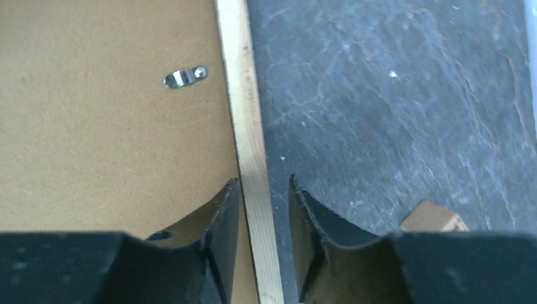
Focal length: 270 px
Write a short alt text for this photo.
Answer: A black gripper hovers over a pale wooden strip between a brown board and a dark marbled surface.
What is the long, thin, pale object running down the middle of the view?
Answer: A strip of wood
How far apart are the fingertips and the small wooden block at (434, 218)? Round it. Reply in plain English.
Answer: 5 in from the fingertips.
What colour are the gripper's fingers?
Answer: Black
